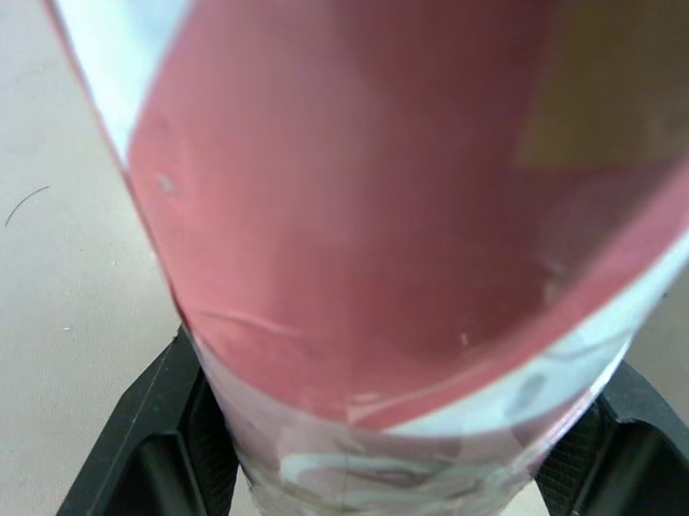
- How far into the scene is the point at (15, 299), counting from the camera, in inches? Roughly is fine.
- 4 in.
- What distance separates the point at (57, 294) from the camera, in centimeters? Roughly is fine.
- 11 cm.
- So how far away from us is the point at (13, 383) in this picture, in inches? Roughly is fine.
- 4 in.
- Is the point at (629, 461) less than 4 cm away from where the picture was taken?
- No.
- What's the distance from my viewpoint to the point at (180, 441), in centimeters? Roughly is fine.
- 6 cm.
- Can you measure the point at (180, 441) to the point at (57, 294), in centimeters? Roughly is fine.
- 7 cm.
